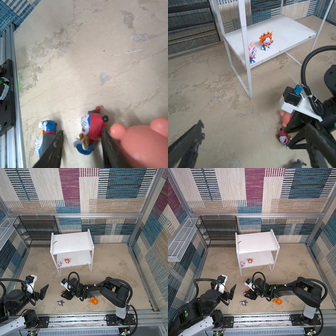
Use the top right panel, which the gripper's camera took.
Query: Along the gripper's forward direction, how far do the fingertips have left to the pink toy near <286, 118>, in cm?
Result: approximately 16.3 centimeters
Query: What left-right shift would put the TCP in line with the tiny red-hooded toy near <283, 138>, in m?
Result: right by 0.088 meters
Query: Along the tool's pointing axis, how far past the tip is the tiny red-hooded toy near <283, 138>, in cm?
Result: approximately 12.4 centimeters
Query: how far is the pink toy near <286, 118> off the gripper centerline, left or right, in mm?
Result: right by 100 millimeters
